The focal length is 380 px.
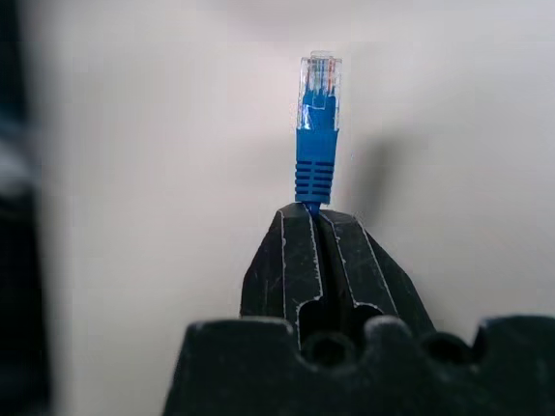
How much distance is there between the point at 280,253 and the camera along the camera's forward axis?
75 millimetres

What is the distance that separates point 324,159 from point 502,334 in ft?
0.204

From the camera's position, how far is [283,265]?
0.071 meters

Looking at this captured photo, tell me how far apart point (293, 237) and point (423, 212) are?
4.7 centimetres

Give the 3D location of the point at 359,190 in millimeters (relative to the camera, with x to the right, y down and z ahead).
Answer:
(24, -5, 113)

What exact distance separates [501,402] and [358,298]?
0.024 meters

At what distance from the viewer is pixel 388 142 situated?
4.67 inches

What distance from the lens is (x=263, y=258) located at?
76 millimetres

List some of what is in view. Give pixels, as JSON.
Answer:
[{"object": "blue cable", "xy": [316, 144]}]

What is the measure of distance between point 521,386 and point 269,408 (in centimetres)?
3.3

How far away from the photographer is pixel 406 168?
4.53 inches

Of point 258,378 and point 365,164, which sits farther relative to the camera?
point 365,164

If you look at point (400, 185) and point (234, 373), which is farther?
point (400, 185)

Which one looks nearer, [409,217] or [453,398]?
[453,398]

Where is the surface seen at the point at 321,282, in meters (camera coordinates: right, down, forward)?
(0.008, 0.013, 0.067)

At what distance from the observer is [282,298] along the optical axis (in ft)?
0.211

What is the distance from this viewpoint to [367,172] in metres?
0.115

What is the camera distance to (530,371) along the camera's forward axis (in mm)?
52
